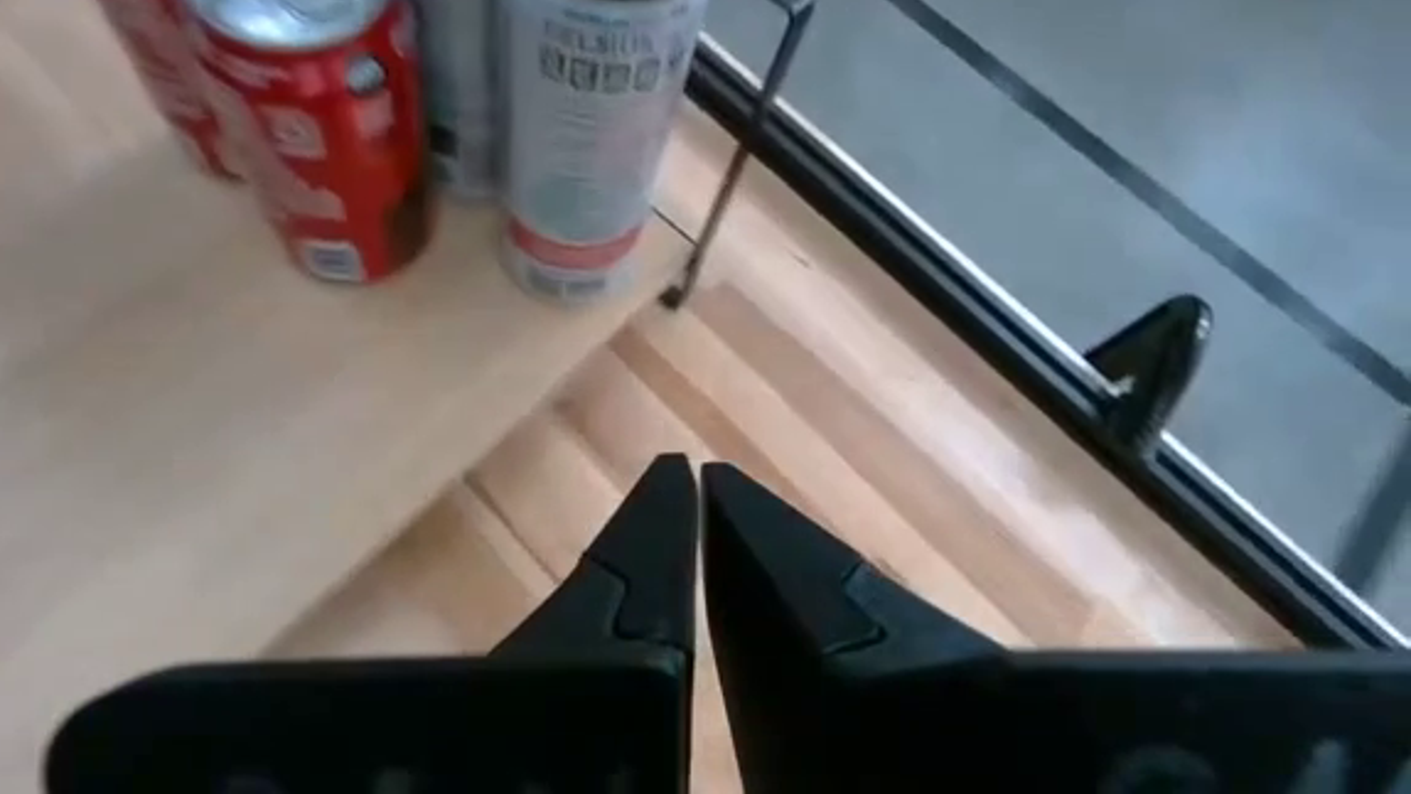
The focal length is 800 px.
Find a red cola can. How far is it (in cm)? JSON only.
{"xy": [306, 30], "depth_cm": 21.9}
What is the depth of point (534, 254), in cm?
30.3
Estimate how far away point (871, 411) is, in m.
0.38
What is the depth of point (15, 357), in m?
0.29
